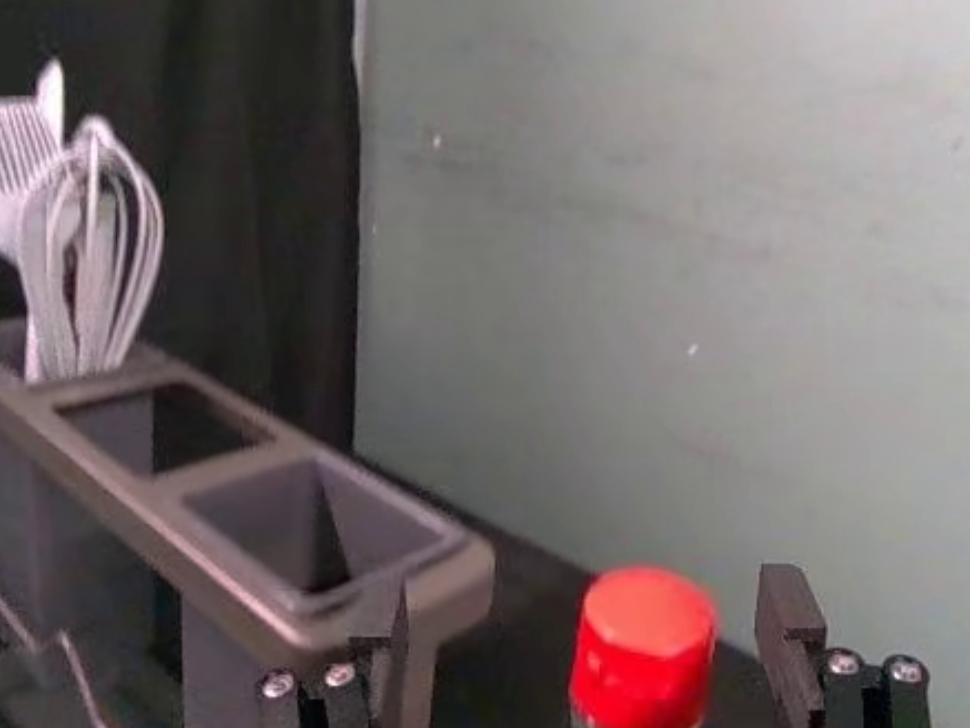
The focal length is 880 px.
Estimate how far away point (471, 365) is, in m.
0.953
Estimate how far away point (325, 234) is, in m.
0.989
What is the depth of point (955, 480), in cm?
66.5
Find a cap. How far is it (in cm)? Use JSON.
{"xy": [640, 682], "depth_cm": 18.1}
